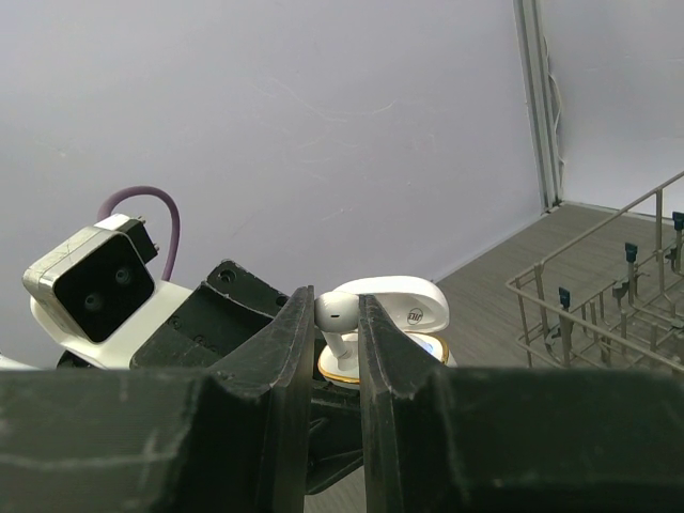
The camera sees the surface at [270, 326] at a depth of 0.107 m.
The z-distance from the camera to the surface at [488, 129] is 0.756 m.
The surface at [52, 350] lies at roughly 0.566 m from the camera.
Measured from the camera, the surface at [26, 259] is 0.524 m away.
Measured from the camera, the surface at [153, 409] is 0.032 m away.
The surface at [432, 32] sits 0.657 m from the camera.
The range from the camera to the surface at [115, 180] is 0.538 m.
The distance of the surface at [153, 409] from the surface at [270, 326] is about 0.076 m.
